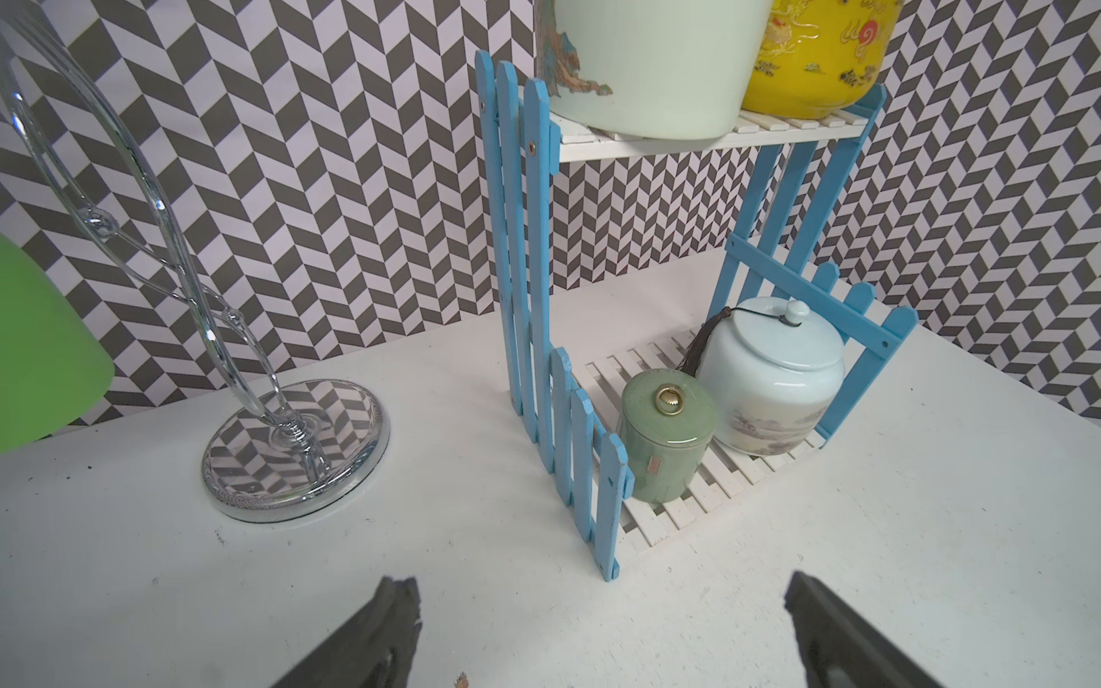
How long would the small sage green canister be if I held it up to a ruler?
I'd put the small sage green canister at 4.5 inches.

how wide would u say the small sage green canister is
The small sage green canister: about 2.9 inches.

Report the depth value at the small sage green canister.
12.5 inches.

